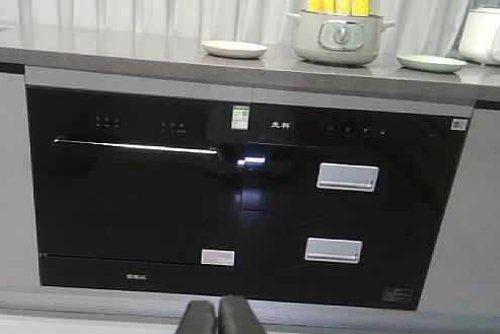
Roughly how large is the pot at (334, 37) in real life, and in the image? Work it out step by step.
Real size ≈ 23.5 cm
Edge pixels: (295, 35), (380, 41)
Size in the image = √((380 - 295)² + (41 - 35)²) = 85 px
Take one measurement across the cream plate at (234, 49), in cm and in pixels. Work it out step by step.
Real size ≈ 18.0 cm
Edge pixels: (204, 49), (267, 49)
Size in the image = 267 - 204 = 63 px
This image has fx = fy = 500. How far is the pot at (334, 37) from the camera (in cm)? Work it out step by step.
Depth = focal length × real size / size in the image = 500 × 23.5 / 85 = 138.2 cm
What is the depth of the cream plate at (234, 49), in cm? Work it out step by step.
Depth = focal length × real size / size in the image = 500 × 18.0 / 63 = 142.9 cm
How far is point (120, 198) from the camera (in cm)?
143.5
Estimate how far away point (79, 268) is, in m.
1.534
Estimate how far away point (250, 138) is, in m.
1.367
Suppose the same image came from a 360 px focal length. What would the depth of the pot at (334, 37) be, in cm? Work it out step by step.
Depth = focal length × real size / size in the image = 360 × 23.5 / 85 = 99.5 cm
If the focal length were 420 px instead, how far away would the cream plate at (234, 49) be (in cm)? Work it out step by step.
Depth = focal length × real size / size in the image = 420 × 18.0 / 63 = 120.0 cm
